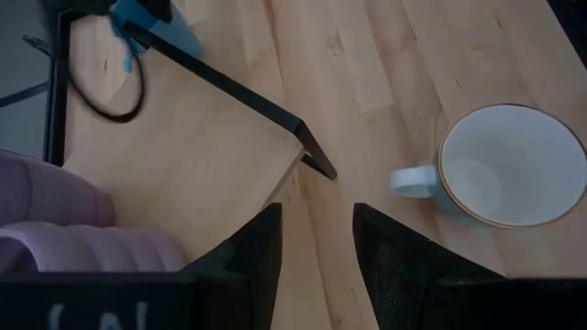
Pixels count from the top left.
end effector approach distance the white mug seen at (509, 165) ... 13 cm
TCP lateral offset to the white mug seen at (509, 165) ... Right 16 cm
